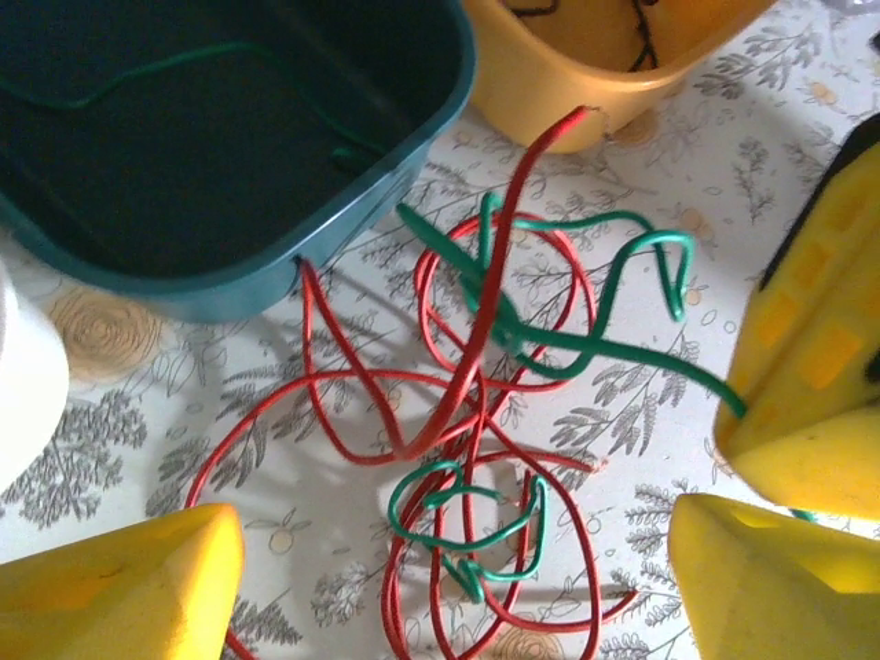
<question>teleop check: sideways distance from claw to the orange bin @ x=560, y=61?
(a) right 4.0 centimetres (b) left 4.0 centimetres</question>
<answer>a</answer>
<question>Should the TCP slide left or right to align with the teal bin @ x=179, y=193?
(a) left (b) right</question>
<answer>a</answer>
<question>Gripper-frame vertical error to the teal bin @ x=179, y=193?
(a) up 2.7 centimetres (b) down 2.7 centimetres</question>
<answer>a</answer>
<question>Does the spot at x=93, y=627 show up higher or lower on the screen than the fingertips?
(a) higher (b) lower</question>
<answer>b</answer>
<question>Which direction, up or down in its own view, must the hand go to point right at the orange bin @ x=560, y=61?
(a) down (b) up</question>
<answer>b</answer>
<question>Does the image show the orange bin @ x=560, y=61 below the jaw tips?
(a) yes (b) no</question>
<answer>b</answer>
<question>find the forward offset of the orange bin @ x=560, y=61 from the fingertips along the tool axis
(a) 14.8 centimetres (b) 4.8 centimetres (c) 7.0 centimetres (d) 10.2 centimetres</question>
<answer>a</answer>
